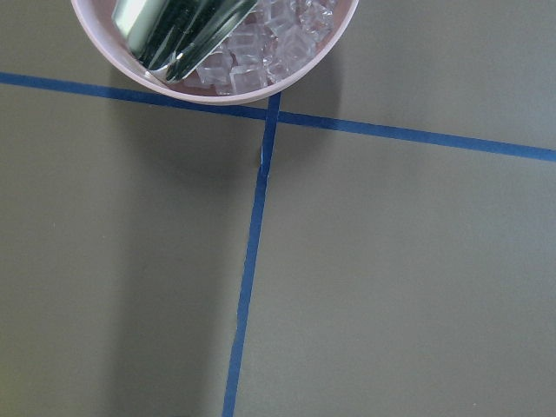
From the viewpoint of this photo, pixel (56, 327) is 14 inches away.
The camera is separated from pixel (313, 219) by 14 inches.
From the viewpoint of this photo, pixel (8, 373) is 14 inches away.
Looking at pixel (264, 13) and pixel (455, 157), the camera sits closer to pixel (264, 13).
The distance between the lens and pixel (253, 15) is 12 inches.
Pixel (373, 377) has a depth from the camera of 14 inches.
